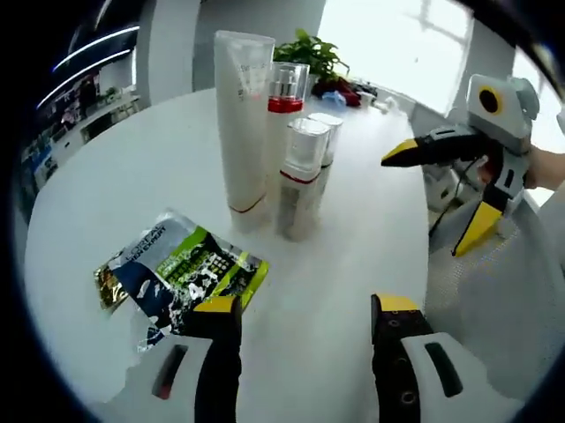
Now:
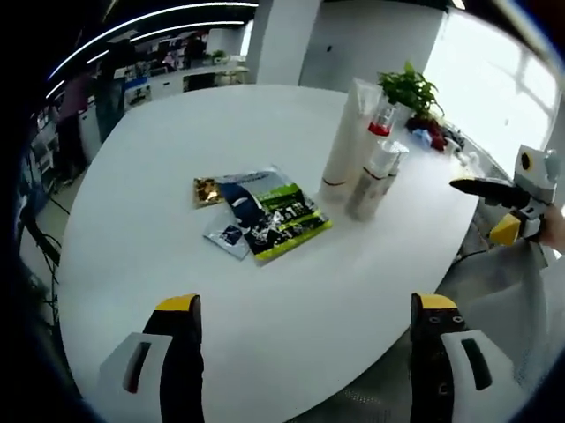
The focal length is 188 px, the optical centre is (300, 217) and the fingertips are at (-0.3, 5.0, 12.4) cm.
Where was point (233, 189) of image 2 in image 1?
[132, 272]
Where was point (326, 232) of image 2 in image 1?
[265, 278]
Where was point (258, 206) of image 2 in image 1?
[166, 286]
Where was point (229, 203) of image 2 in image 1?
[133, 297]
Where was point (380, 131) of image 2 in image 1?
[288, 107]
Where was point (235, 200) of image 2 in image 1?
[139, 289]
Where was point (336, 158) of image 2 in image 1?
[234, 172]
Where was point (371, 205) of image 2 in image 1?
[309, 214]
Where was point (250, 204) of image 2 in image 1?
[156, 289]
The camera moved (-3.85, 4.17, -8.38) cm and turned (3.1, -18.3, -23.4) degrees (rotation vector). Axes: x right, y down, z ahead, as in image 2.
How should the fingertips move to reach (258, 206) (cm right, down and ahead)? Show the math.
In image 1: (166, 286)
Lens distortion: noticeable, but triangulation still works here
With the camera's turn undone = (166, 286) rotated by (-3.1, 18.3, 23.4) degrees = (225, 246)
Parallax in y = 246 - 206 = 40 px
Pixels from centre = 246 - 217 = 29 px
Depth = (focal length * move down - pixels from centre * move ahead) / parallax = (188 * 4.17 - 29 * (-8.38)) / 40 = (783.96 - (-243.02)) / 40 = 1026.98 / 40 = 25.7 cm
Right of the camera = (x - centre x) * depth / focal length = (258 - 300) * 25.7 / 188 = -5.7 cm
Down from the camera = (y - centre y) * depth / focal length = (206 - 217) * 25.7 / 188 = -1.5 cm
From the fingertips = (right, down, depth) - fingertips = (-5.7, -1.5, 25.7) - (-0.3, 5.0, 12.4) = (-5.4, -6.5, 13.3) cm
If I closed now, would that point be between the fingertips? no
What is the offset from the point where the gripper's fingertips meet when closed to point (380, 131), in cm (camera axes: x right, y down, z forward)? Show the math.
In image 1: (288, 107)
Lens distortion: too large to triangulate
Depth ~ 22.7 cm
Right of the camera ~ 11.2 cm
Down from the camera ~ -12.1 cm
From the fingertips = (right, down, depth) - fingertips = (11.2, -12.1, 22.7) - (-0.3, 5.0, 12.4) = (11.5, -17.1, 10.3) cm
If I closed now, would that point be between the fingertips? no
